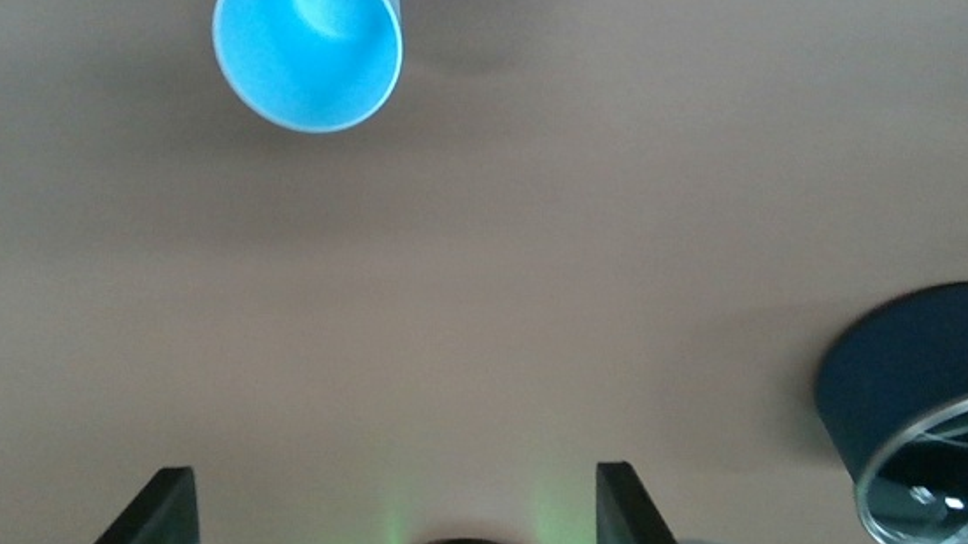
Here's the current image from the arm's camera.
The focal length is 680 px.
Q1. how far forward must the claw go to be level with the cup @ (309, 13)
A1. 19.9cm

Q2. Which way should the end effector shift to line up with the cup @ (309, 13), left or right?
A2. left

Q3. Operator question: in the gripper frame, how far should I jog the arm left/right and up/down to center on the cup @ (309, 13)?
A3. left by 5.6cm, up by 14.6cm

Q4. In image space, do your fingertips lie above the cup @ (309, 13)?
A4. no

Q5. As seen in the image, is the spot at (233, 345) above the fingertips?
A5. yes

